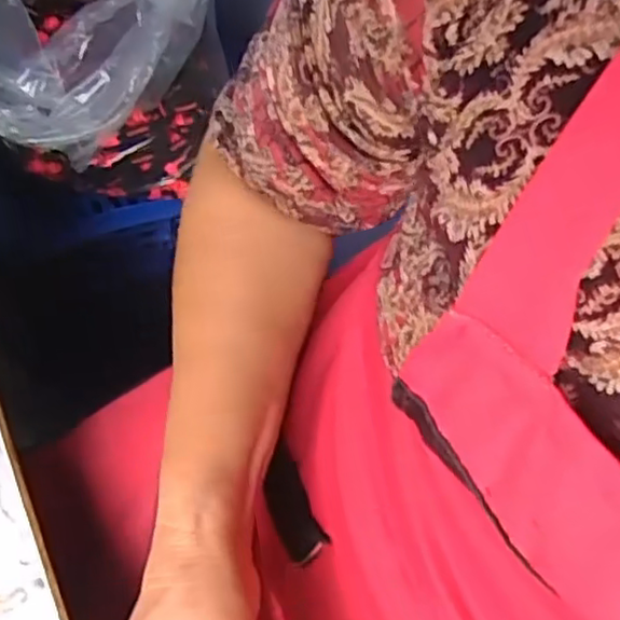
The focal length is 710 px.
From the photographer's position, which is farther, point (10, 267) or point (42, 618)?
point (10, 267)

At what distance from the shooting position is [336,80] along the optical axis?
268 millimetres

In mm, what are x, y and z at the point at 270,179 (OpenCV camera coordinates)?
(-21, -63, 349)

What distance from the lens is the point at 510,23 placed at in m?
0.198

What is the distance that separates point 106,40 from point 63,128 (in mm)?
84

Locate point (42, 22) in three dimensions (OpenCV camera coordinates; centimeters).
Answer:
(-26.5, -28.4, 68.0)

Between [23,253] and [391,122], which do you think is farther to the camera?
[23,253]

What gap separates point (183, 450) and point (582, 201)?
187 mm

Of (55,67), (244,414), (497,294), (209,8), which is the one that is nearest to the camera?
(497,294)

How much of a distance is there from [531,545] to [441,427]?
45 mm

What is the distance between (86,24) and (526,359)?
47.7cm

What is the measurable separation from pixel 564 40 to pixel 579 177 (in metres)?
0.034

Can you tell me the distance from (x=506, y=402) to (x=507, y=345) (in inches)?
0.69

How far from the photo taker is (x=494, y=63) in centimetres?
20.5

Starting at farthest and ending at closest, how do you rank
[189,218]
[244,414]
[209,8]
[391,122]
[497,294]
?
1. [209,8]
2. [189,218]
3. [244,414]
4. [391,122]
5. [497,294]

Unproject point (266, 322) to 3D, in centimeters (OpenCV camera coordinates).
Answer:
(-2.2, 0.6, 34.3)

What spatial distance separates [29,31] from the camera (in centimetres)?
54.6

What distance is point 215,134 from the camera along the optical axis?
369 millimetres

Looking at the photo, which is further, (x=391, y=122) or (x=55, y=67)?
(x=55, y=67)

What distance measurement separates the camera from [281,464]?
37.9cm

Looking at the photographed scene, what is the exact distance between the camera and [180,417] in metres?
0.310

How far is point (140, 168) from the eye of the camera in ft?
2.185

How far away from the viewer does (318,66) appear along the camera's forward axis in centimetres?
27.4
